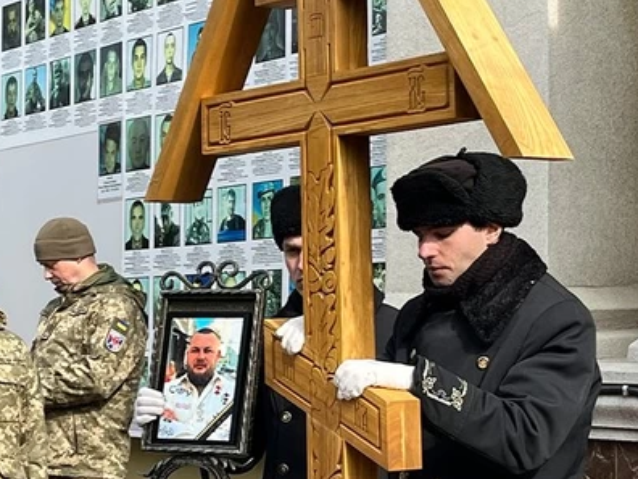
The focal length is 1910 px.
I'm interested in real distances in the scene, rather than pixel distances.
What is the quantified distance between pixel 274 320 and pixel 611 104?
2.69 metres

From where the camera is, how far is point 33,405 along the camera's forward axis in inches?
279

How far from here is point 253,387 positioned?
16.9 feet

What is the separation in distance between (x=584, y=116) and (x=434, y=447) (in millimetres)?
2750

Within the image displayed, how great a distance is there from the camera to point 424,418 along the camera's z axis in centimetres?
356

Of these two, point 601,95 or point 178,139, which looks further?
point 601,95

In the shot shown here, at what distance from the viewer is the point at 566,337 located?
369 centimetres

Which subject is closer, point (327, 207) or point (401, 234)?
point (327, 207)

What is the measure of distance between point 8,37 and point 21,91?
1.15 ft

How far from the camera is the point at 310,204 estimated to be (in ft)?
12.1

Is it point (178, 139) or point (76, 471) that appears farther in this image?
point (76, 471)

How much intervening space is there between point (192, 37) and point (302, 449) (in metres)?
3.74

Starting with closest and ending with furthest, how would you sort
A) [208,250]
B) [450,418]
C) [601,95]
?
[450,418] → [601,95] → [208,250]

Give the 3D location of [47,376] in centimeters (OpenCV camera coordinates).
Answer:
(-103, 52, 728)

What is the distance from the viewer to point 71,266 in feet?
24.6

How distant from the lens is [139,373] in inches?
293

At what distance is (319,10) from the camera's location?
372 cm

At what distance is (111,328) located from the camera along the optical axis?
7.29 m

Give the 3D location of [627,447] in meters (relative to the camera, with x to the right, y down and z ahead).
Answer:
(0.94, 0.63, 5.80)

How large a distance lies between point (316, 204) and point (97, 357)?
369 cm

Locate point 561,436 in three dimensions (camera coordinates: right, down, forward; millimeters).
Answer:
(456, 370, 3587)

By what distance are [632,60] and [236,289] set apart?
5.39 ft

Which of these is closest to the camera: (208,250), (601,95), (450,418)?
(450,418)
